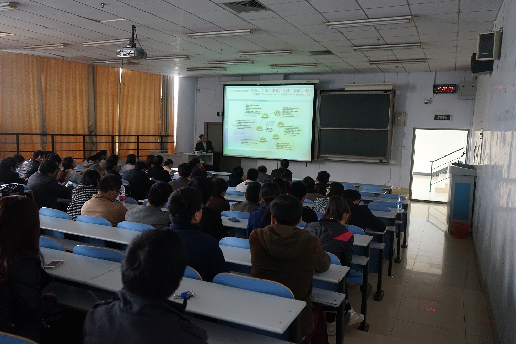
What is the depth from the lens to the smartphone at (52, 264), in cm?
228.6
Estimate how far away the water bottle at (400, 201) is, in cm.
601.3
